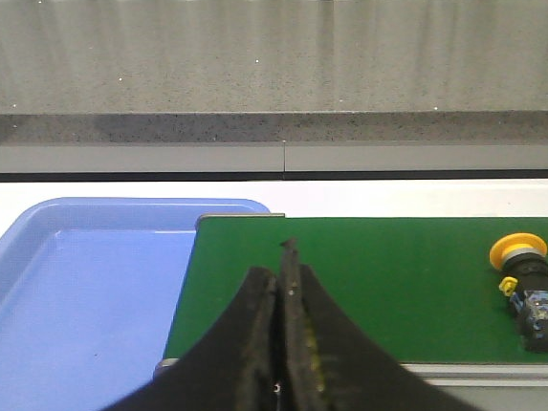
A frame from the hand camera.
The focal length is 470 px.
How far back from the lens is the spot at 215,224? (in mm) 406 millimeters
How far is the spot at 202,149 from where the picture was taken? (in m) 0.573 meters
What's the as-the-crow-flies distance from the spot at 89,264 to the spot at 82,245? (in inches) 1.3 inches
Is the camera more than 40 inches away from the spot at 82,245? no
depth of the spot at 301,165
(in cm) 58.3 centimeters
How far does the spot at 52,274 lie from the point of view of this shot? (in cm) 45.9 centimeters
